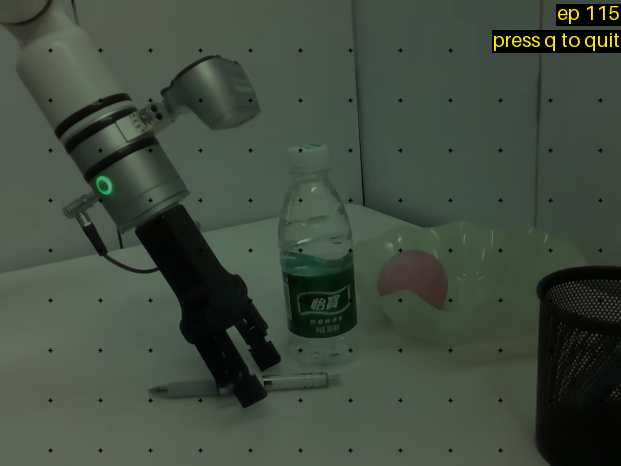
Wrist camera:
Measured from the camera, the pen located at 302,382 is 0.454m away.
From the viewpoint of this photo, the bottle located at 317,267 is 0.456m away.
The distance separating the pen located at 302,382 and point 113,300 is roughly 0.310m.
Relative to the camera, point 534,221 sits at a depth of 0.662m.
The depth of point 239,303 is 0.416m.
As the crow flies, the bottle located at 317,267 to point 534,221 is 0.321m.
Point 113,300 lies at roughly 0.669m from the camera.
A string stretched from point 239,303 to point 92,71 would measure 0.182m.
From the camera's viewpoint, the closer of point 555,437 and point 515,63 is point 555,437.
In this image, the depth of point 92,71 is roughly 0.386m.
